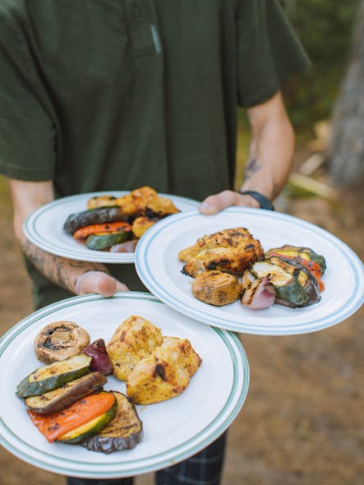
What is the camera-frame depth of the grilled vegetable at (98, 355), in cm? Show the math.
Opposite edges: (95, 340), (107, 375)
Physical span parallel to the image plane ≈ 4.2 cm
Span in the image = √((107 - 95)² + (375 - 340)²) = 37 px
Focal length ≈ 680 px
Depth = focal length · physical span / span in the image = 680 · 4.2 / 37 = 77.2 cm
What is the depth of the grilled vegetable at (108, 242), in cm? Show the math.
Opposite edges: (85, 244), (131, 239)
Physical span parallel to the image plane ≈ 6.3 cm
Span in the image = √((131 - 85)² + (244 - 239)²) = 46 px
Depth = focal length · physical span / span in the image = 680 · 6.3 / 46 = 93.1 cm
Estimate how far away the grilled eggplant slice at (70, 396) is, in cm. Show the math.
Opposite edges: (28, 409), (106, 378)
Physical span parallel to the image plane ≈ 8.8 cm
Span in the image = √((106 - 28)² + (409 - 378)²) = 84 px
Depth = focal length · physical span / span in the image = 680 · 8.8 / 84 = 71.2 cm
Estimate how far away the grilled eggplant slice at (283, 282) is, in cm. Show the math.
Opposite edges: (251, 268), (319, 300)
Physical span parallel to the image plane ≈ 8.8 cm
Span in the image = √((319 - 251)² + (300 - 268)²) = 75 px
Depth = focal length · physical span / span in the image = 680 · 8.8 / 75 = 79.8 cm
